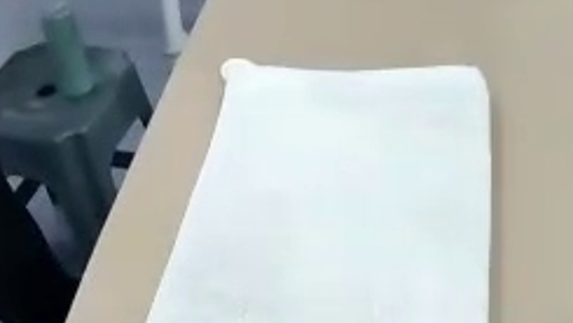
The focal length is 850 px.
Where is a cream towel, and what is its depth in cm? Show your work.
Position in the image: (330, 284)
Edge pixels: (163, 270), (487, 306)
Apparent size = √((487 − 163)² + (306 − 270)²) = 326 px
True size ≈ 19.0 cm
Depth = focal length × true size ÷ apparent size = 850 × 19.0 ÷ 326 = 49.5 cm
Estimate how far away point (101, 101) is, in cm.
133.0
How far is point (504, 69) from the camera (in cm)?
62.8
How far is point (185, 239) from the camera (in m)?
0.50
